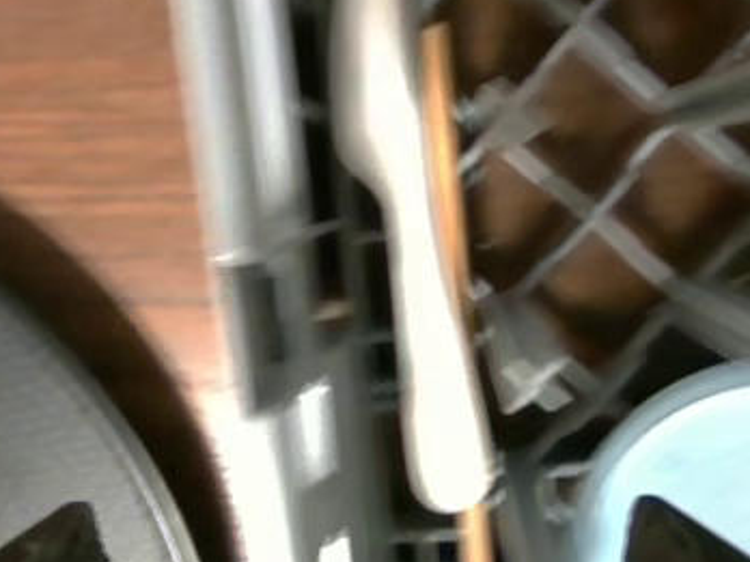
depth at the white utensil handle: 0.203m.
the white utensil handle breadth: 0.021m.
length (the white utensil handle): 0.091m.
